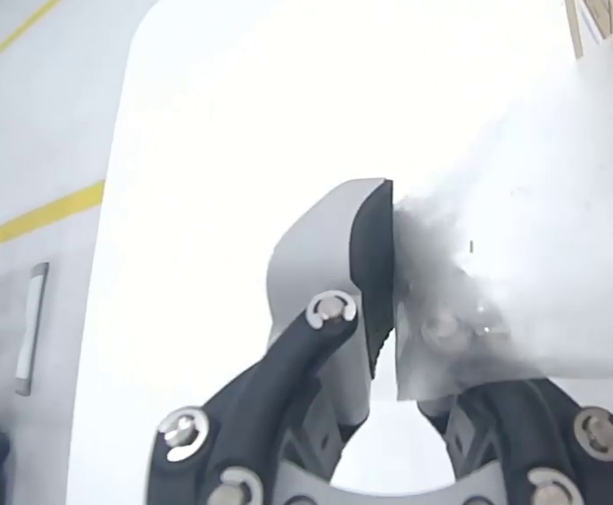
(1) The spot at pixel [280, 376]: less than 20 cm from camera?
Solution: Yes
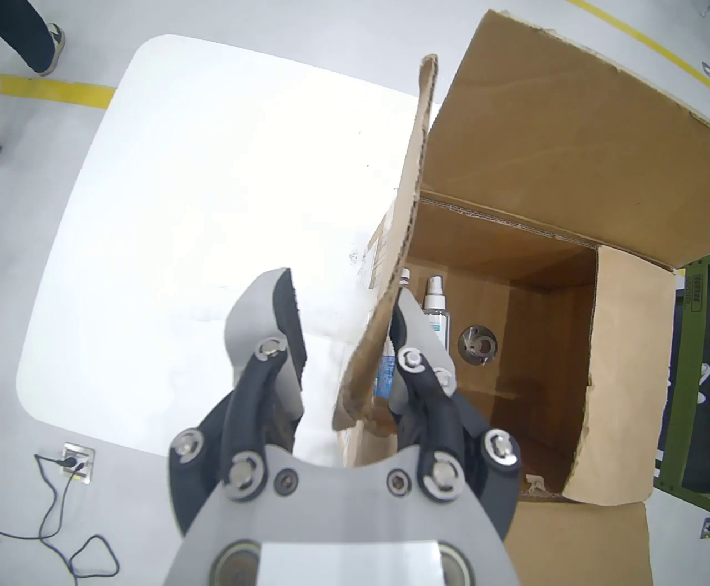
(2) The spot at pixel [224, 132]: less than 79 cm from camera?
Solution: Yes
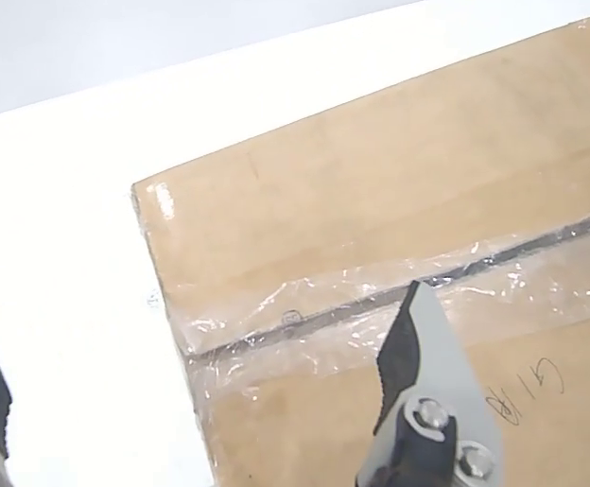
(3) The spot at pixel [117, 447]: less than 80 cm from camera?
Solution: Yes
